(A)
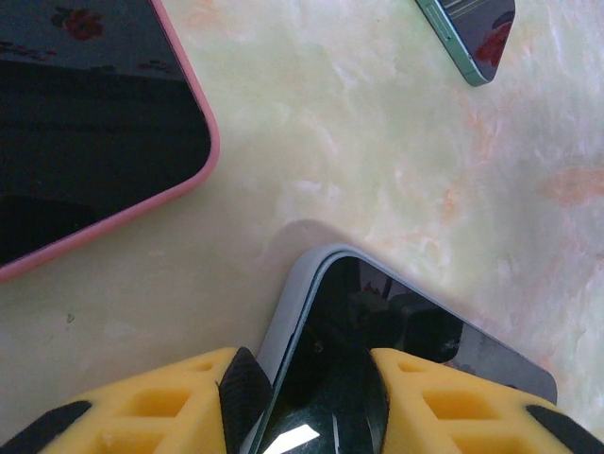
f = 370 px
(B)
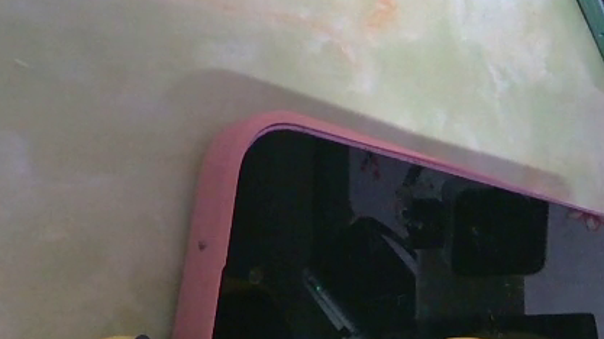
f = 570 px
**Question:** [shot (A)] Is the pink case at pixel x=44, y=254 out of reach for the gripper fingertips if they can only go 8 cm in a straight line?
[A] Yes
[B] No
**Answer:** [B] No

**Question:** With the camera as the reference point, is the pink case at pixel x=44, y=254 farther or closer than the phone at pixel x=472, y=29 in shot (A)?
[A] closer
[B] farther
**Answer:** [A] closer

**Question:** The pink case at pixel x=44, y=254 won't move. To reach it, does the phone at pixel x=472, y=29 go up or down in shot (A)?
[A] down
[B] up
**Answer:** [A] down

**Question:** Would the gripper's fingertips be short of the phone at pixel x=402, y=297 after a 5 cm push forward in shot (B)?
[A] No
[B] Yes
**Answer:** [A] No

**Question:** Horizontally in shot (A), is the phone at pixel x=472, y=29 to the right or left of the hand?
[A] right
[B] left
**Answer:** [A] right

